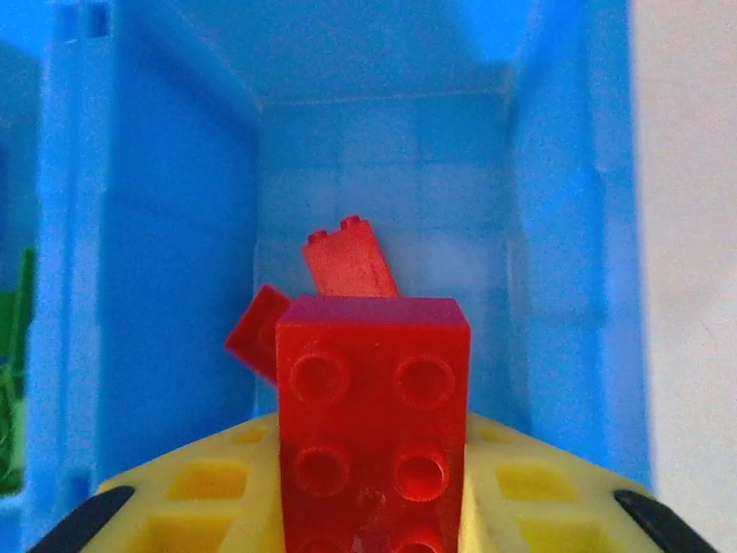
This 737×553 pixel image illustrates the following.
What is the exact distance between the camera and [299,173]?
0.233 meters

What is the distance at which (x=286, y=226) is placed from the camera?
23.2 cm

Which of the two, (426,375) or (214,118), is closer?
(426,375)

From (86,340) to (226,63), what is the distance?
0.435ft

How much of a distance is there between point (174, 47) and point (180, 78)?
0.010 meters

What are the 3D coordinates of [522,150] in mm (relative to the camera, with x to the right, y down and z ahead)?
(65, -53, 188)

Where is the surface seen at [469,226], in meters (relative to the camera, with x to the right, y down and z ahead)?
(0.050, -0.024, 0.219)

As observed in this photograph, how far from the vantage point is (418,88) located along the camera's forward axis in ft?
0.714

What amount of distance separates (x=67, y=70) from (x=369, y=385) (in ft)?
0.434

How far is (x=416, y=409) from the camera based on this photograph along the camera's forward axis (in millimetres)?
71

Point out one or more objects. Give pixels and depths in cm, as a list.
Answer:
- red studded brick (374,393): 7.0 cm

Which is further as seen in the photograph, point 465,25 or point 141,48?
point 465,25

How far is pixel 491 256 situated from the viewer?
216mm

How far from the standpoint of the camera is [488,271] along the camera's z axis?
216 millimetres

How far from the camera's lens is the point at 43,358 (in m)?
0.125

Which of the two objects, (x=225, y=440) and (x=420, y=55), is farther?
(x=420, y=55)

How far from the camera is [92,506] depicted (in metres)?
0.059

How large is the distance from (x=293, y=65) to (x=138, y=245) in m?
0.109
